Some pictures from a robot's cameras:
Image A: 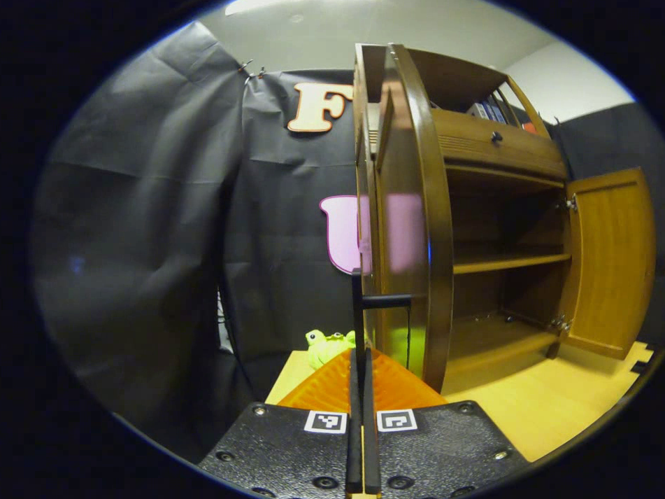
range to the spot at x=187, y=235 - 411 mm
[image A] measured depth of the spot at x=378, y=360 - 114 mm
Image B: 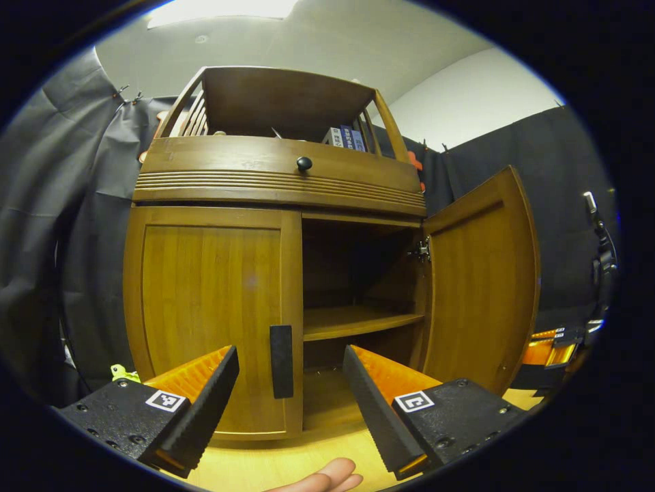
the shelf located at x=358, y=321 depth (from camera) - 387 mm
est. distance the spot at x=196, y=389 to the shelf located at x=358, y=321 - 349 mm
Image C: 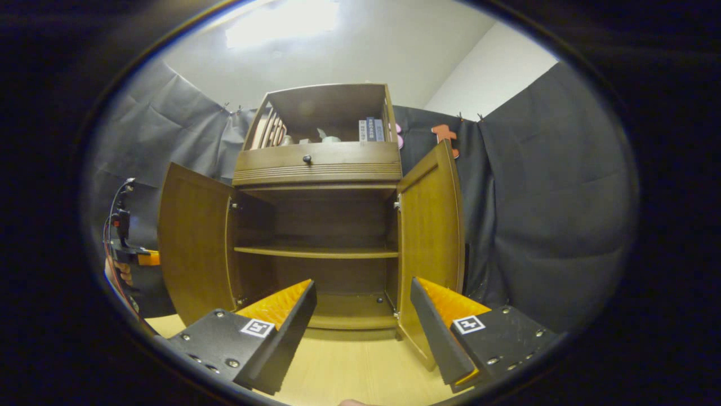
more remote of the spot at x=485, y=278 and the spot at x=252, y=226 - the spot at x=485, y=278
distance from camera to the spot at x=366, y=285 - 789 mm
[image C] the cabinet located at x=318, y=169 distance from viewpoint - 507 mm
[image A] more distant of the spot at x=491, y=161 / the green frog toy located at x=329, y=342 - the green frog toy located at x=329, y=342
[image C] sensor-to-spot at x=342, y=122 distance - 952 mm
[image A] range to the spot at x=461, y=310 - 686 mm
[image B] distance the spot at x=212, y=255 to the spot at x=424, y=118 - 1653 mm
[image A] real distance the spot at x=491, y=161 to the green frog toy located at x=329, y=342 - 538 mm
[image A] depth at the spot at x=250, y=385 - 577 mm
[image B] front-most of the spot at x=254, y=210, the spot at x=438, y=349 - the spot at x=254, y=210
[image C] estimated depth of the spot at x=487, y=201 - 963 mm
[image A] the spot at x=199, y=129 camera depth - 416 mm
